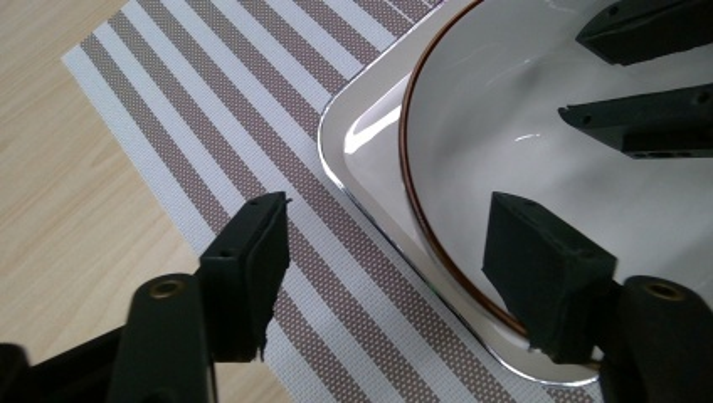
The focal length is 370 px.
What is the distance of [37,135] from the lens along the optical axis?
0.716 ft

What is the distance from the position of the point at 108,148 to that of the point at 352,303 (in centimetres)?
16.5

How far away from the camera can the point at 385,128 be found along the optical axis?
17.6cm

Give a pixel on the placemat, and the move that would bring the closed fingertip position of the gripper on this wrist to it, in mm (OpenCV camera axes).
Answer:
[211,108], offset (-90, -59, 87)

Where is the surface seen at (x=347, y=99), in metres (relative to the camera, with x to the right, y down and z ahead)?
(-0.004, -0.047, 0.169)

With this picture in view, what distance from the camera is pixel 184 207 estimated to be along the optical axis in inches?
7.45

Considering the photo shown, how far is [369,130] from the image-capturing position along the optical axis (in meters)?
0.177

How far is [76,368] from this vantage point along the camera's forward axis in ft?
0.199

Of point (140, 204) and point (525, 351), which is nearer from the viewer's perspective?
point (525, 351)

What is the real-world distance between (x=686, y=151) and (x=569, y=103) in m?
0.072

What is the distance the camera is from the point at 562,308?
0.069 m

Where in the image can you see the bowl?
(505, 133)

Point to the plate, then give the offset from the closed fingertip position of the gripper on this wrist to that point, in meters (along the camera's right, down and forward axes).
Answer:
(362, 158), offset (-0.007, -0.028, 0.061)

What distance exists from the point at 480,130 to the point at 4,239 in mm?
263

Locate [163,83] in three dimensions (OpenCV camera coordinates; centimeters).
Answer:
(-11.1, -6.9, 21.0)

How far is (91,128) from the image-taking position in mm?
212

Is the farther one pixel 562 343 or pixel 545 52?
pixel 545 52

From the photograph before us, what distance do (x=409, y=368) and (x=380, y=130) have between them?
108mm

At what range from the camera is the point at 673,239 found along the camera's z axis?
145 millimetres
